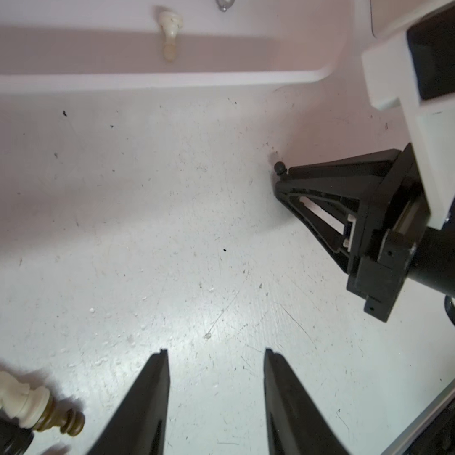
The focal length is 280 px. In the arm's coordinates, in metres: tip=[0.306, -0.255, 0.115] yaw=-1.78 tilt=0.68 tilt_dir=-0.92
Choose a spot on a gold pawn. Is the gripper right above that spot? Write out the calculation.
Gold pawn: pixel (65, 418)
Where the gripper would land: (141, 296)
Offset right in the picture ≈ -0.043 m
Offset up in the picture ≈ -0.057 m
Picture right, in the arm's axes = (cos(yaw), sin(yaw)) = (cos(-1.78), sin(-1.78)) = (-0.208, -0.978)
Picture up, in the arm's axes = (-sin(yaw), cos(yaw)) = (0.978, -0.208)
Move = offset right × picture right + offset up × picture up = -0.043 × (-0.208, -0.978) + (-0.057) × (0.978, -0.208) = (-0.047, 0.054) m
Goal = tip + move = (0.306, -0.255) + (-0.047, 0.054) = (0.259, -0.201) m
Length of the move = √((-0.047)² + 0.054²) = 0.072 m
Lined up (within 0.02 m)? 0.072 ≥ 0.02, so no
